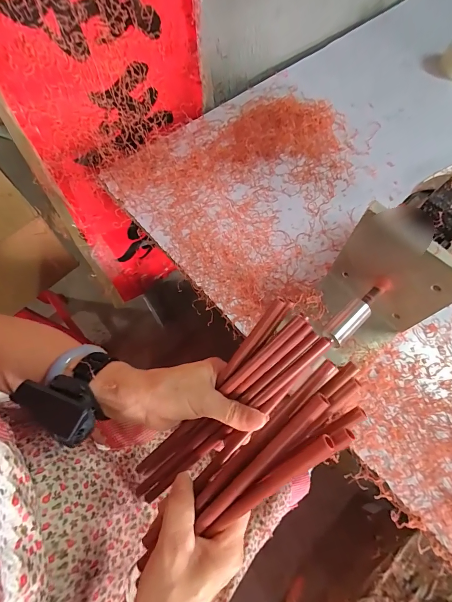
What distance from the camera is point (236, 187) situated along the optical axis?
0.47 meters

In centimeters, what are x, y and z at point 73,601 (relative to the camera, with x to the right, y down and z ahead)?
(-12.9, 25.5, 26.5)

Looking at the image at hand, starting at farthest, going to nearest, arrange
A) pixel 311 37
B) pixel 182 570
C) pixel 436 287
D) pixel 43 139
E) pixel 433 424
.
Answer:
pixel 311 37, pixel 43 139, pixel 433 424, pixel 436 287, pixel 182 570

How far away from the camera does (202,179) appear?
0.47 m

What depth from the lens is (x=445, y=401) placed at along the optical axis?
0.35 m

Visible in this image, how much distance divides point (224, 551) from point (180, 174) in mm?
462

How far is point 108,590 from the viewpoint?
293mm

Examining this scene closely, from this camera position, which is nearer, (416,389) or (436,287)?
(436,287)

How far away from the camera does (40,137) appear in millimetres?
424

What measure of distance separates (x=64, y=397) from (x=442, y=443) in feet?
1.25

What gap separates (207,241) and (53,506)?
339mm

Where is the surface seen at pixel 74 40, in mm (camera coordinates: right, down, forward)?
(-171, -295, 343)

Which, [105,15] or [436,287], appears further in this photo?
[105,15]

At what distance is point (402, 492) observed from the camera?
0.31 metres

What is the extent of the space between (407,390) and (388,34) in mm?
739

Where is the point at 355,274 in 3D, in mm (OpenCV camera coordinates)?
(152, -32, 355)

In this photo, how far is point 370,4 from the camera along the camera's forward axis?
0.65m

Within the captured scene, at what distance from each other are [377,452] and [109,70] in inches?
22.00

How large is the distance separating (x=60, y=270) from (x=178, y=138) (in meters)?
0.46

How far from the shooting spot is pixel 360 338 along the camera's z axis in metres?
0.36

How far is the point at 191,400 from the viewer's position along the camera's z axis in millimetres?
263

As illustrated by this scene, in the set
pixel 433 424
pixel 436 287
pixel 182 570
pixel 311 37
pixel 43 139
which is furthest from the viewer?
pixel 311 37
